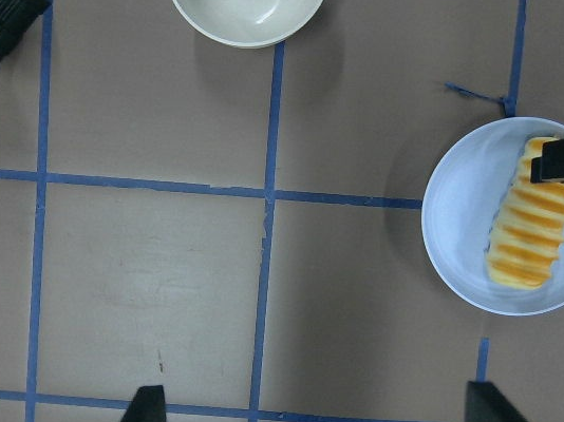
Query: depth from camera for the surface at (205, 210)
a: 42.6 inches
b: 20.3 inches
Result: b
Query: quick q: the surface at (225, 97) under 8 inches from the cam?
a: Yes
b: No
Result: b
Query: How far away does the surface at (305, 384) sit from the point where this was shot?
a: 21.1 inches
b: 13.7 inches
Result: a
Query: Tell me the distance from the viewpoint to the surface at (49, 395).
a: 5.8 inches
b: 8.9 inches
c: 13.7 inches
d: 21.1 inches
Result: d
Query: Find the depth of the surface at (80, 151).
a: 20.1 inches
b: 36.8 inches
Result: a
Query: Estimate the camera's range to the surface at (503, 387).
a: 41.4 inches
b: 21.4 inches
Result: b
